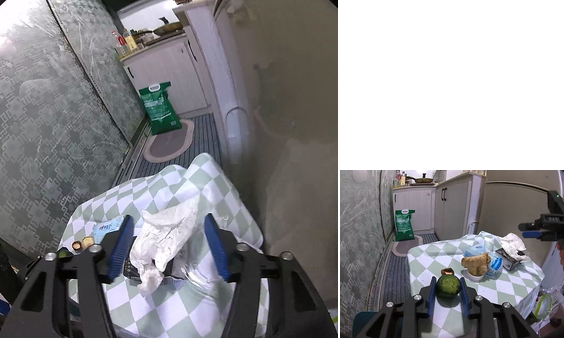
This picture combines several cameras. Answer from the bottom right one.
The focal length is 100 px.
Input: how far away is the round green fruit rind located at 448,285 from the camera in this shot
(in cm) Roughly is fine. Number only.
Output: 10
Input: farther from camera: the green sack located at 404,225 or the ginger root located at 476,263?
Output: green sack
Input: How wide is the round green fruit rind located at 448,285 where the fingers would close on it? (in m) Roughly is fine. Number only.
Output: 0.03
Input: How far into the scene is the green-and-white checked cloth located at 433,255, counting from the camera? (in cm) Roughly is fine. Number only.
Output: 19
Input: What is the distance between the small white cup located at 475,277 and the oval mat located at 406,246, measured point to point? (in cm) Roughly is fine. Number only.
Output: 107
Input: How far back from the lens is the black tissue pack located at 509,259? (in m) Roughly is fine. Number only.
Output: 0.16
